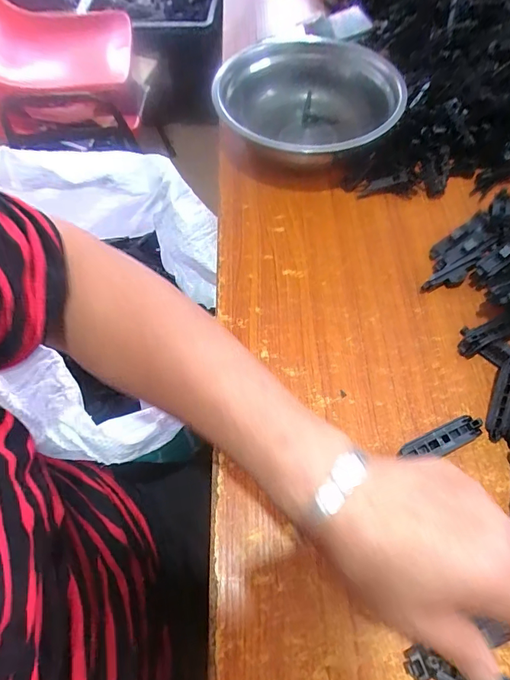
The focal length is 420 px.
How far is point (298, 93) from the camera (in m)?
0.460
